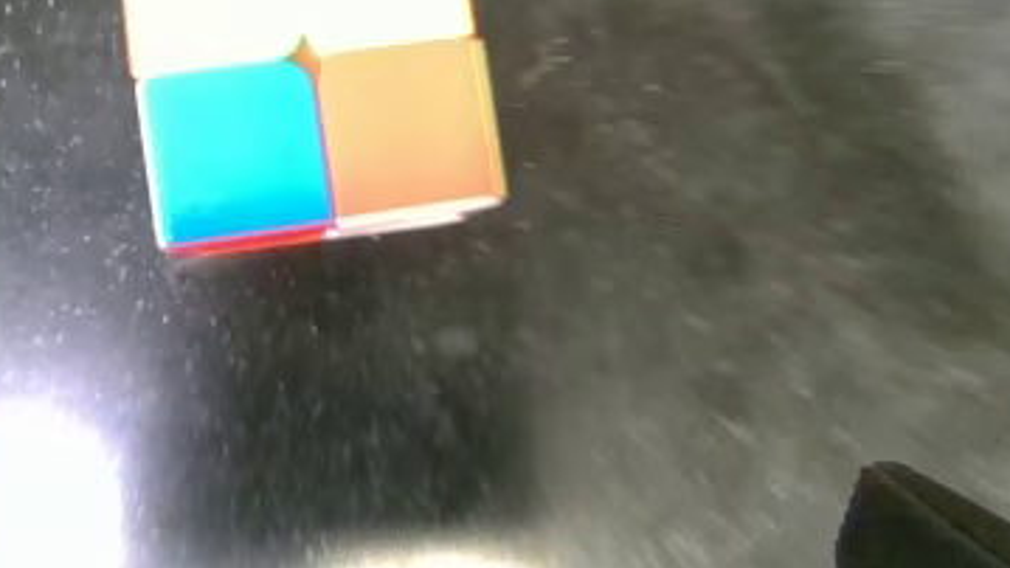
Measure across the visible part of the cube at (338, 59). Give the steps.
Real span ≈ 5.4 cm
Endpoints: (137, 86), (480, 40)
Span in the image = sqrt((480 - 137)^2 + (86 - 40)^2) = 346 px
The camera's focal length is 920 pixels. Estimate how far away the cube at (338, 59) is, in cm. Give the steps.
Depth = focal length * real span / span in the image = 920 * 5.4 / 346 = 14.4 cm
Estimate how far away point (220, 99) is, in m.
0.143
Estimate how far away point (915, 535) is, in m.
0.085
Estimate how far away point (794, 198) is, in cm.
19.3
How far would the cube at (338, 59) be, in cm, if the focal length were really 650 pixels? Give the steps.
Depth = focal length * real span / span in the image = 650 * 5.4 / 346 = 10.1 cm
